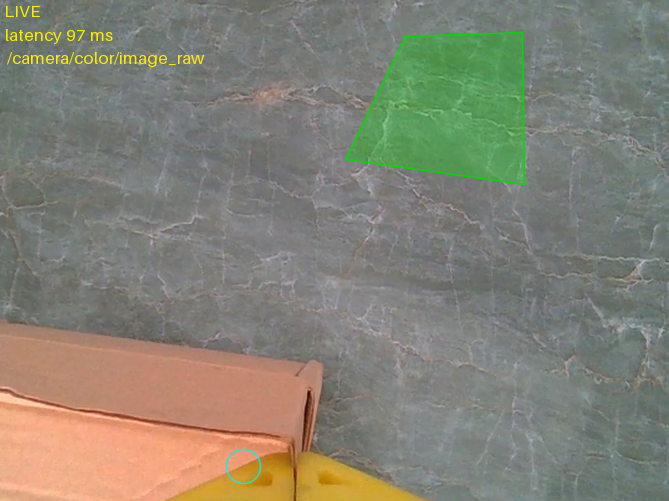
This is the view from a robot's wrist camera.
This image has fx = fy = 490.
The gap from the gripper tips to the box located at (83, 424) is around 5 centimeters.
